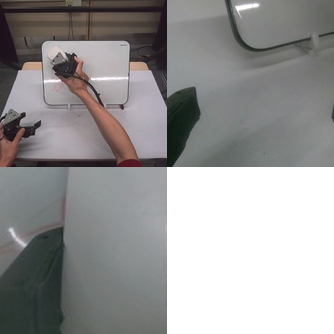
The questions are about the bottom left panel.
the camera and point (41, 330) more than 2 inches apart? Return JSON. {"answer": true}
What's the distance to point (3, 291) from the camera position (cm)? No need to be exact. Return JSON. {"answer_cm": 7}
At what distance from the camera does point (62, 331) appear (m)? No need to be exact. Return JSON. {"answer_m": 0.09}
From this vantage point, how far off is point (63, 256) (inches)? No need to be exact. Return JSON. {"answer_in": 4}
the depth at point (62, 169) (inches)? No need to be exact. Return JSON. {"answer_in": 5}
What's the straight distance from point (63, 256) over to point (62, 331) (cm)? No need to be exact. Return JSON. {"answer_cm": 2}
